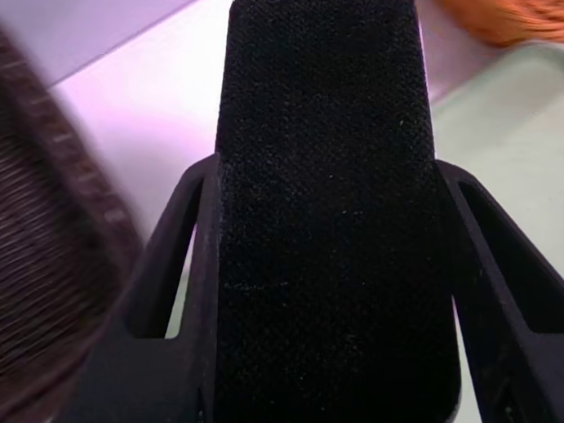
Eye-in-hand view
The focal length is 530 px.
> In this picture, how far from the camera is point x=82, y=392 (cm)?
About 8.0 cm.
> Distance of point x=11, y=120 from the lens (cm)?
32.3 cm, roughly.
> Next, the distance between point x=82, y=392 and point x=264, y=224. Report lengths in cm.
My estimate is 5.7 cm.
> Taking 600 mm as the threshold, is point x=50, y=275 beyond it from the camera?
No
